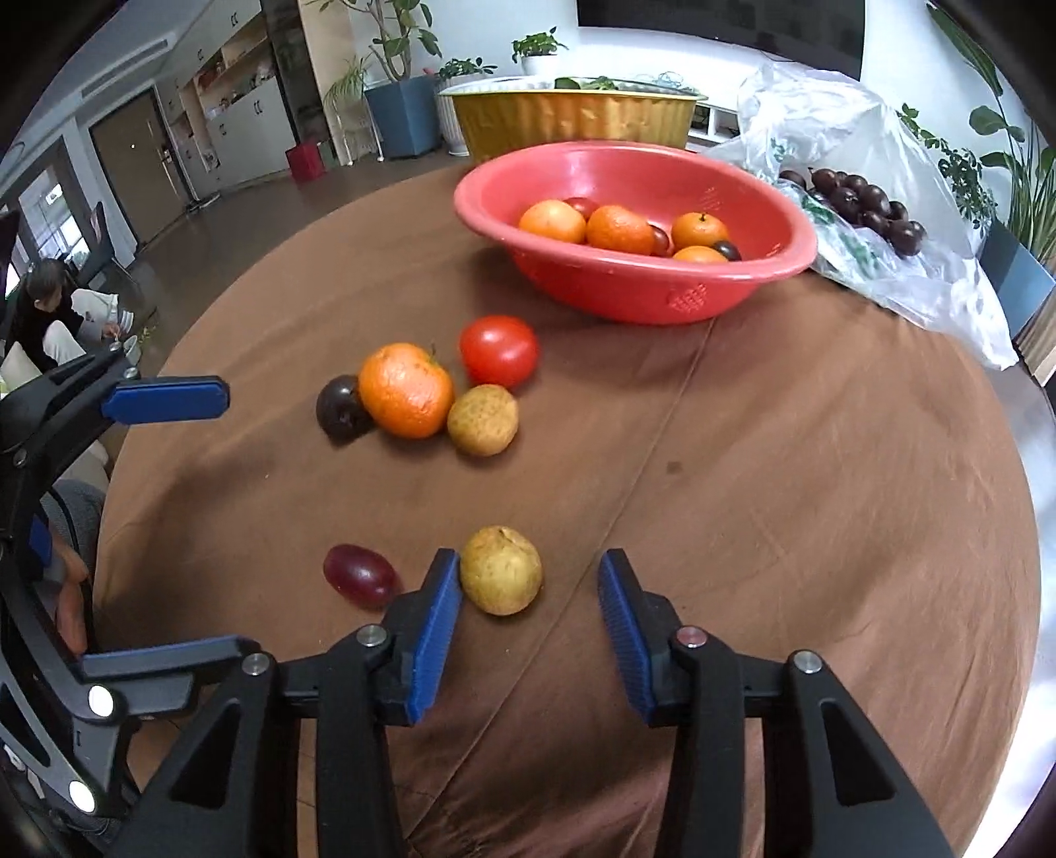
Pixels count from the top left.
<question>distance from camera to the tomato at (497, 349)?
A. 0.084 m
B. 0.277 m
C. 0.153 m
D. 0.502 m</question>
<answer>C. 0.153 m</answer>
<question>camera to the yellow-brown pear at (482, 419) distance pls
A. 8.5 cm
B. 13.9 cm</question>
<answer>B. 13.9 cm</answer>
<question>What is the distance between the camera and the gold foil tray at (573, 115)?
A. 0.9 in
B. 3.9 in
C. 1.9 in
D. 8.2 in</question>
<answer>D. 8.2 in</answer>
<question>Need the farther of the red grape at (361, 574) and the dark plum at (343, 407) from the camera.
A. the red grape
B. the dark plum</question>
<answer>B. the dark plum</answer>
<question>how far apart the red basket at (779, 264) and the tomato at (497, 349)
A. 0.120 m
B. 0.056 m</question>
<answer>A. 0.120 m</answer>
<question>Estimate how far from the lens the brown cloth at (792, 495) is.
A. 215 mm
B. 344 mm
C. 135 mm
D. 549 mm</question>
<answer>C. 135 mm</answer>
